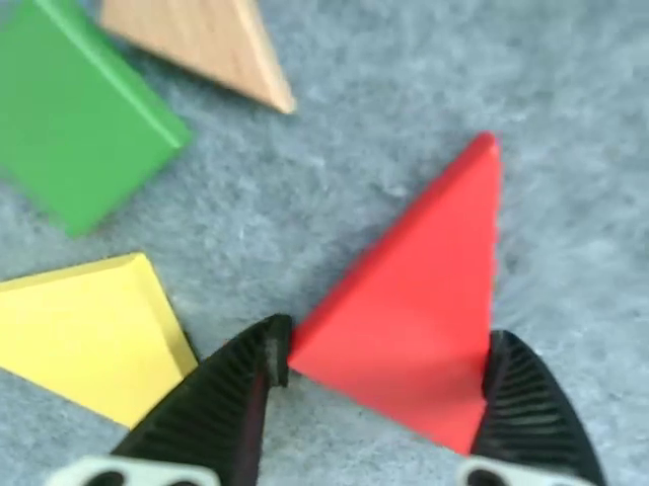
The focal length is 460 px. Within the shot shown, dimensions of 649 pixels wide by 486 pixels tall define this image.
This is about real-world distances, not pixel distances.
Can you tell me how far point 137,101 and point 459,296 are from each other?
0.234 feet

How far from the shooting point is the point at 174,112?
0.09m

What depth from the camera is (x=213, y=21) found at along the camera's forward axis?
73mm

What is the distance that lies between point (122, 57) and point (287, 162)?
36mm

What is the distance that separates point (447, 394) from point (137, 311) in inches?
2.96

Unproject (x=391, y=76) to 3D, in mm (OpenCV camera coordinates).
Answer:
(10, -30, 83)

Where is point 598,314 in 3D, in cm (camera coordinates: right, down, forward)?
(6.0, 1.6, 10.5)

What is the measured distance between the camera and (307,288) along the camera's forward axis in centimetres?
11.0

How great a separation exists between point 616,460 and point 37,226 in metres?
0.17

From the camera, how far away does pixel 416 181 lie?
3.65 inches

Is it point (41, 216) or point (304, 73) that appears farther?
point (41, 216)

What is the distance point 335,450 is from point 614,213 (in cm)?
10.1

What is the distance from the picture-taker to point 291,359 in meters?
0.10

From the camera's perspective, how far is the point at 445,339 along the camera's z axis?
9.9cm

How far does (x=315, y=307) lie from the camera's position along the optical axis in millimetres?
111

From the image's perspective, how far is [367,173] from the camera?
93mm

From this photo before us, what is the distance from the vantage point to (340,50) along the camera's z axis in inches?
3.19

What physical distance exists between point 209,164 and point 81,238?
0.130 feet

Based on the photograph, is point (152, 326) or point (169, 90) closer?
point (169, 90)

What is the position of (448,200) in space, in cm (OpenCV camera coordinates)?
(2.1, -0.8, 8.4)
